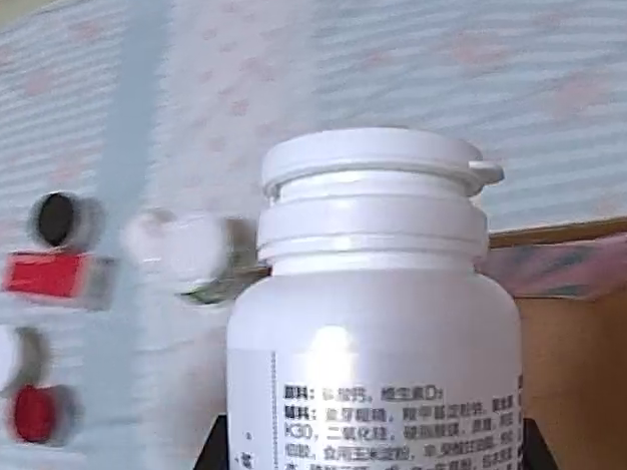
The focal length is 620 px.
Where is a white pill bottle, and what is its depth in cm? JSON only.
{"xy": [371, 466], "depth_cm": 8.0}
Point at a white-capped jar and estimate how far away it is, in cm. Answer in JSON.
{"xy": [2, 361], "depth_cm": 49.2}
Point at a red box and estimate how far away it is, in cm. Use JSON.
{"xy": [55, 278], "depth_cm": 49.8}
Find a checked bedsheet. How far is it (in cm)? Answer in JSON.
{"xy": [371, 15], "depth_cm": 54.9}
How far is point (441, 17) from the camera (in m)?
0.530
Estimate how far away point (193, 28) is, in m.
0.600
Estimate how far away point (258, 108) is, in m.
0.543
